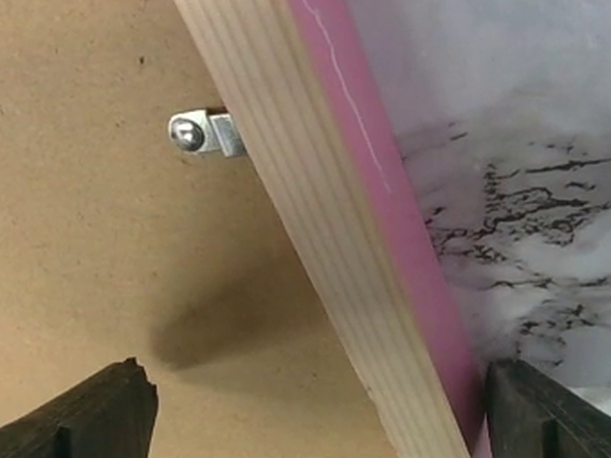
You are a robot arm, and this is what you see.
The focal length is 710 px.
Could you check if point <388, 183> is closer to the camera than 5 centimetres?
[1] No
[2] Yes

1

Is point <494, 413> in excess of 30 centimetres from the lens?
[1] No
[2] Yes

1

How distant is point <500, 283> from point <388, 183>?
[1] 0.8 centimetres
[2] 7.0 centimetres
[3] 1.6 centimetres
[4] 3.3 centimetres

4

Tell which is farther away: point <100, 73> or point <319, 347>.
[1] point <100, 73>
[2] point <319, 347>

2

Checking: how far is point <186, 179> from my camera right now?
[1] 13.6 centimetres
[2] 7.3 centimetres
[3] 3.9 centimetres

1

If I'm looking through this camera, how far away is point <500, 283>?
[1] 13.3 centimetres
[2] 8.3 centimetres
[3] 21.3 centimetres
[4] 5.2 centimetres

1

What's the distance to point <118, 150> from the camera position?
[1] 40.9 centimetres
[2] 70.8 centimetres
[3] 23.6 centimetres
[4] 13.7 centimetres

4

